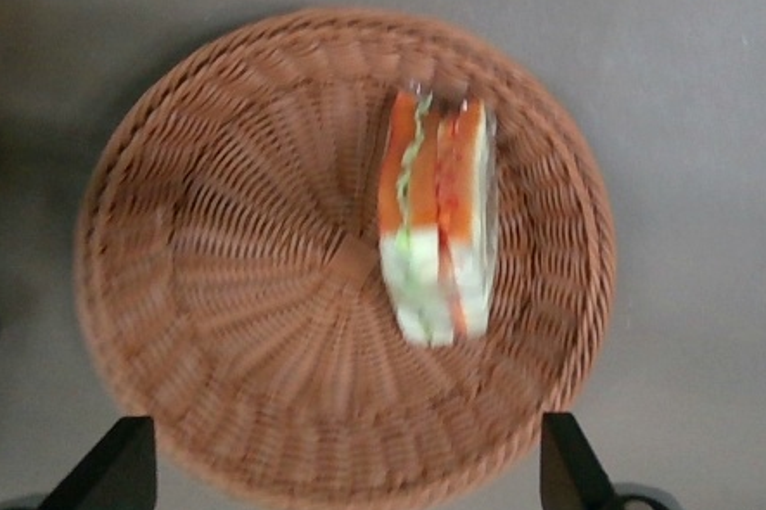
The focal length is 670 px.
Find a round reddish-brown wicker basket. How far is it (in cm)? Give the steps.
Position in the image: (239, 324)
Opposite edges: (174, 69), (520, 456)
Span in pixels = √((520 - 174)² + (456 - 69)²) = 519 px
Real span ≈ 28.9 cm
Distance = focal length · real span / span in pixels = 670 · 28.9 / 519 = 37.3 cm
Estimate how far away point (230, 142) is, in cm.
37.3
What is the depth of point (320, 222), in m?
0.39
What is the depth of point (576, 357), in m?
0.38
